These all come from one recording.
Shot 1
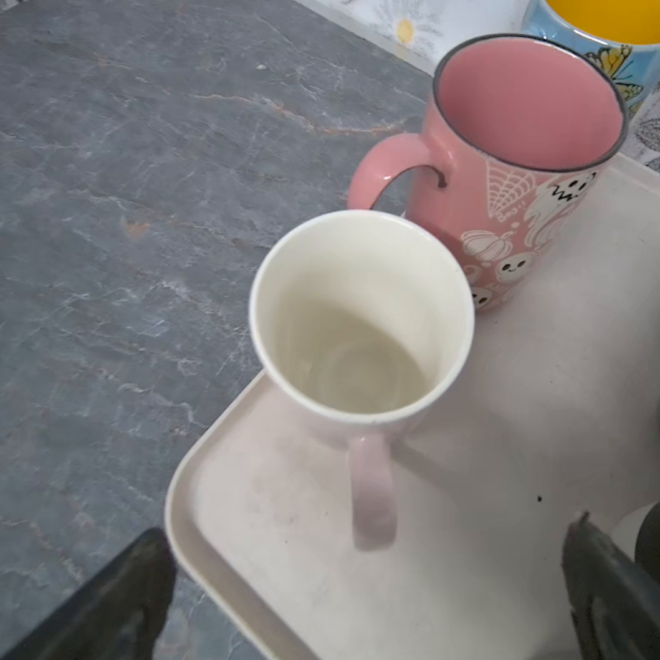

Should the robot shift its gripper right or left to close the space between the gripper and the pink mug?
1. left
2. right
2.
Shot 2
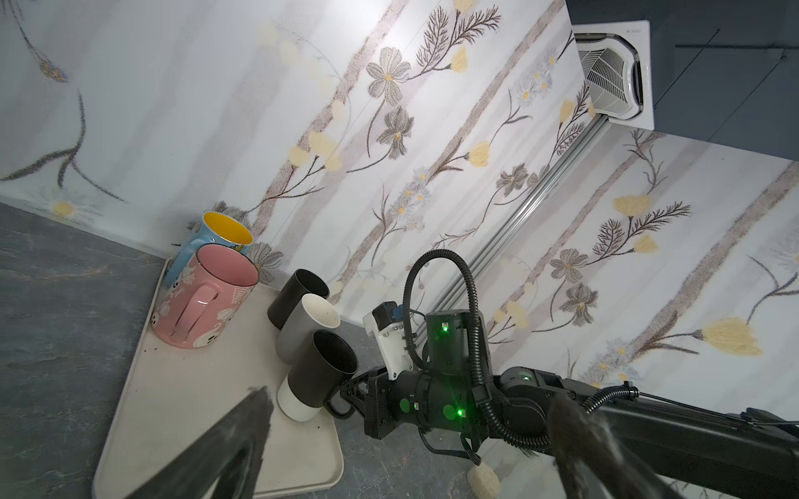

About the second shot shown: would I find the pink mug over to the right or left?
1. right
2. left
2.
